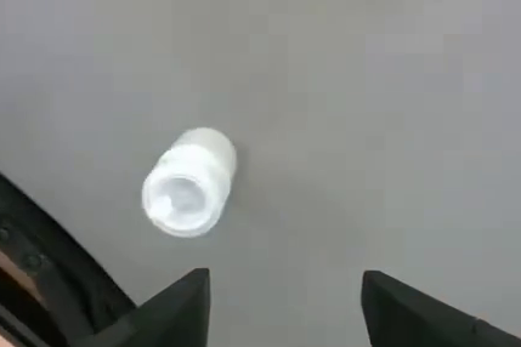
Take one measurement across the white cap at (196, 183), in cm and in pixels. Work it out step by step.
Actual span ≈ 2.9 cm
Endpoints: (157, 164), (227, 199)
Span in the image = √((227 − 157)² + (199 − 164)²) = 78 px
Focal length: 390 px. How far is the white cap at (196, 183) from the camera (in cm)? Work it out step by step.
Depth = focal length × actual span / span in the image = 390 × 2.9 / 78 = 14.5 cm
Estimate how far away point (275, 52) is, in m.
0.175
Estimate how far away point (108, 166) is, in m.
0.202
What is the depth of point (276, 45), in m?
0.174
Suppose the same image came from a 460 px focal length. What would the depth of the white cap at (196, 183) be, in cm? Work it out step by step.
Depth = focal length × actual span / span in the image = 460 × 2.9 / 78 = 17.1 cm
